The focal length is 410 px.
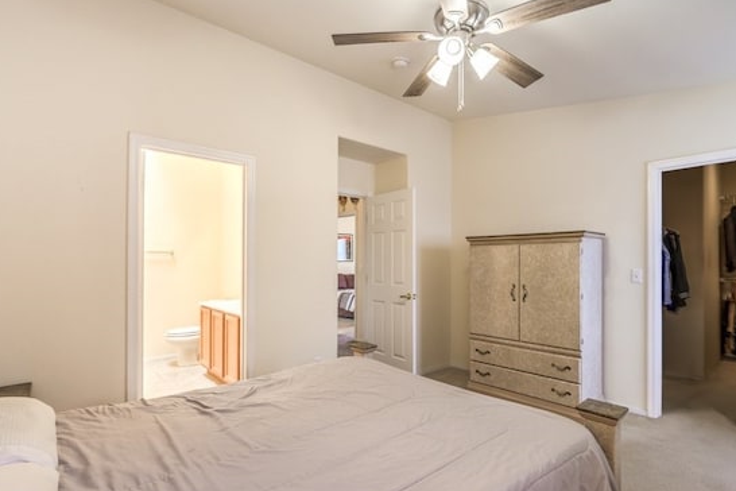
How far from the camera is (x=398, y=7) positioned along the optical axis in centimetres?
238

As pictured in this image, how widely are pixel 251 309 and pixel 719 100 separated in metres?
3.86

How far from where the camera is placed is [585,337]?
10.7 ft

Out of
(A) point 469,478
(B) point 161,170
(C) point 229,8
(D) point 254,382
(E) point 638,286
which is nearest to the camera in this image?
(A) point 469,478

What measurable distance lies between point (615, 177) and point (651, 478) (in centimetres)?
233

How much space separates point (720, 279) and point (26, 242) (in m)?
6.85

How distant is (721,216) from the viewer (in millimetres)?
5087

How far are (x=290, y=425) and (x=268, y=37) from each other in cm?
252

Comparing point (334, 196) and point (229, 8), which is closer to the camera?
point (229, 8)

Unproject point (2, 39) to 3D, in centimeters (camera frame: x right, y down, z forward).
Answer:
(-179, -101, 204)

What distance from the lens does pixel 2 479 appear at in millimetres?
917

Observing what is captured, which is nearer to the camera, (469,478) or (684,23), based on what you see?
(469,478)

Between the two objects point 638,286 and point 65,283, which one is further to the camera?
point 638,286

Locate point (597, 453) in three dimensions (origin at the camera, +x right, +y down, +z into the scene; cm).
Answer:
(81, 73, 146)

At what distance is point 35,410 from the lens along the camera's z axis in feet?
4.50

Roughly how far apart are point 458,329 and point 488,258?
1258 millimetres

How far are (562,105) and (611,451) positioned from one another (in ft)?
10.6

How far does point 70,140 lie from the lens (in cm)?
224

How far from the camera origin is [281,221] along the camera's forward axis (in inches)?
124

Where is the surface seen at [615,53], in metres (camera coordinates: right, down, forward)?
(1.71, -1.33, 2.77)

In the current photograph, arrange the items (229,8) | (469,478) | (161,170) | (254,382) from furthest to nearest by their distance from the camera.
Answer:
(161,170)
(229,8)
(254,382)
(469,478)

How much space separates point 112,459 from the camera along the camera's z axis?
4.28 ft

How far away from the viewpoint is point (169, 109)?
2.58 meters
